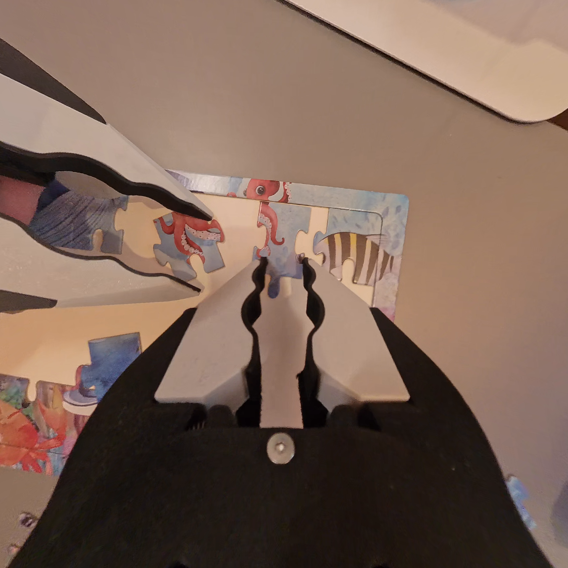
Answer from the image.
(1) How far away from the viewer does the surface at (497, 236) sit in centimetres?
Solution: From the lens, the surface at (497, 236) is about 15.0cm away.
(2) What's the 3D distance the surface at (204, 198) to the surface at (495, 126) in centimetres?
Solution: Measured in 3D, the distance from the surface at (204, 198) to the surface at (495, 126) is 19.2cm.
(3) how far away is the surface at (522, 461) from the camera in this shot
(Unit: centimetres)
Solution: The camera is separated from the surface at (522, 461) by 14.8cm.
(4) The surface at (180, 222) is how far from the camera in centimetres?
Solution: The image puts the surface at (180, 222) at a depth of 16.1cm.
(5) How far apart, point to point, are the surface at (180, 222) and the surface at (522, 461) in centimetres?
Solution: The surface at (522, 461) lies at a distance from the surface at (180, 222) of about 26.5cm.
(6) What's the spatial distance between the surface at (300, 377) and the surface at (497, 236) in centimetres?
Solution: Measured in 3D, the distance from the surface at (300, 377) to the surface at (497, 236) is 15.3cm.
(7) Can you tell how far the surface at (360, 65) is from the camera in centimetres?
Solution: From the lens, the surface at (360, 65) is about 15.5cm away.
